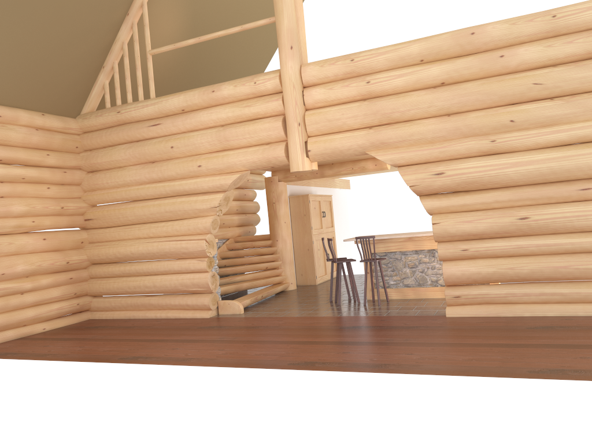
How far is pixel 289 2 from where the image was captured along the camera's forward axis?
9.04 m

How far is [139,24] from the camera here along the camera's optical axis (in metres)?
11.1

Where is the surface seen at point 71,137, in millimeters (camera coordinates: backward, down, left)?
(-11022, -1808, 4816)

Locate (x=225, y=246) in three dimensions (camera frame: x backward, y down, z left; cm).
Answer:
(-1307, 63, 181)

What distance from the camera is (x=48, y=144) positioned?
10.4 metres

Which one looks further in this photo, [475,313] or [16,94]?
[16,94]

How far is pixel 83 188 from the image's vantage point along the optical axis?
11.2 m

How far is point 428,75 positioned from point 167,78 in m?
7.15

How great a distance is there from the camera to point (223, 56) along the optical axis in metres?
14.0

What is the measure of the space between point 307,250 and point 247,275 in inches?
86.4

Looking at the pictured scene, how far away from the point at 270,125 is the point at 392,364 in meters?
5.09

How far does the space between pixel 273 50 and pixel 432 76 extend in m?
8.63

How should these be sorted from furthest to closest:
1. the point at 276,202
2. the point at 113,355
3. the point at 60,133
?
the point at 276,202 > the point at 60,133 > the point at 113,355

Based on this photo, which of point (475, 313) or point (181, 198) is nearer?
point (475, 313)

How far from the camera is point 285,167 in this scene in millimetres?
12358

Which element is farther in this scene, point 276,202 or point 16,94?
point 276,202

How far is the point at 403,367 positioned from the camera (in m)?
5.64

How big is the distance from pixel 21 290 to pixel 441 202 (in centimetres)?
786

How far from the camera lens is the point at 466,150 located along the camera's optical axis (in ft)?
26.3

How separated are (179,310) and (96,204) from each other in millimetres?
3129

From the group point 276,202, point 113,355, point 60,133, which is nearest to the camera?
point 113,355

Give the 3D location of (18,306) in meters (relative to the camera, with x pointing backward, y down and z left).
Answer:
(-9.67, 1.60, 5.23)

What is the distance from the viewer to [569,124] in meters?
7.45
